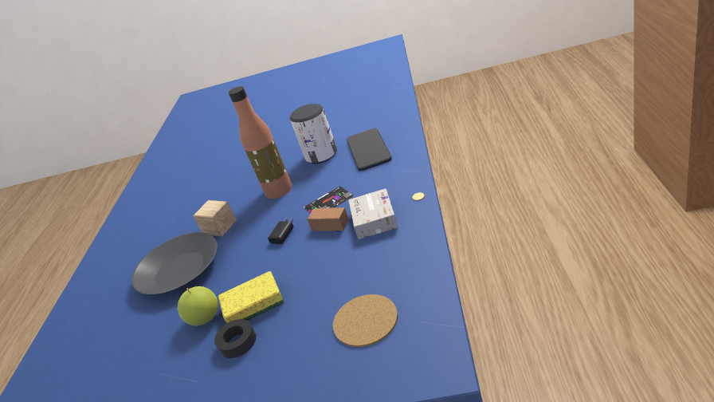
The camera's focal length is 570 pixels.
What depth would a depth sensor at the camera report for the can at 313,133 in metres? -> 1.185 m
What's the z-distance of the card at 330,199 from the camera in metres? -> 1.099 m
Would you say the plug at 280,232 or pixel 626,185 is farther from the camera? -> Pixel 626,185
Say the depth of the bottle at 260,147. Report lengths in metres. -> 1.095 m
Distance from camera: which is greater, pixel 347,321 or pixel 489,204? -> Pixel 489,204
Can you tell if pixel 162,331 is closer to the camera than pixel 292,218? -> Yes
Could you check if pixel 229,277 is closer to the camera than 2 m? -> Yes
